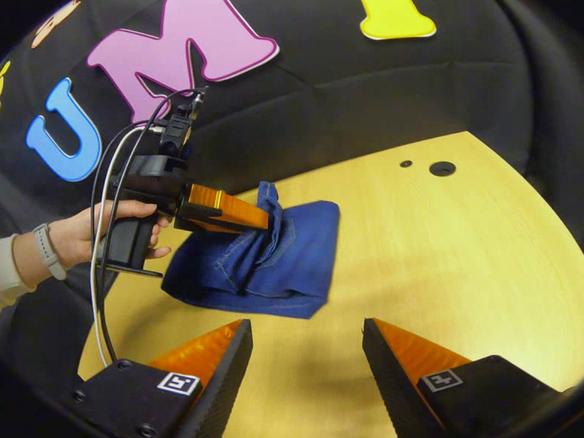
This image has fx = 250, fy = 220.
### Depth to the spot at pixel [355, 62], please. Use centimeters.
34.4

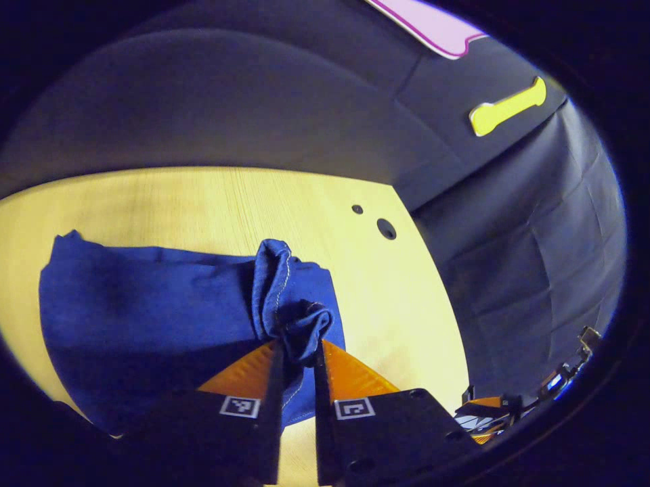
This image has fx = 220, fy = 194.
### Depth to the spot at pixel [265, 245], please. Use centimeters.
14.9

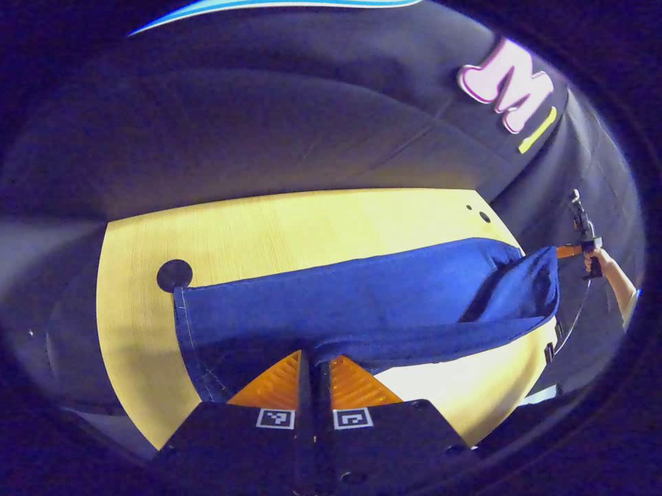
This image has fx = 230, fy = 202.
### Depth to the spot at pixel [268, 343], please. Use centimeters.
18.4

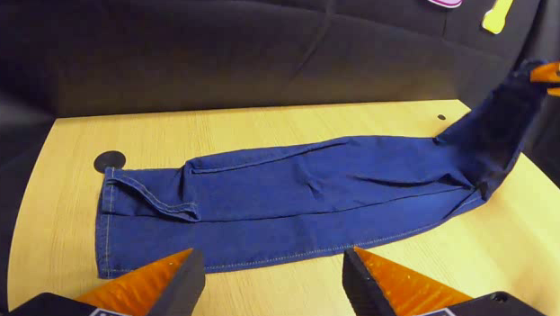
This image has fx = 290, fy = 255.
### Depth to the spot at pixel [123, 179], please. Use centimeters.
35.3

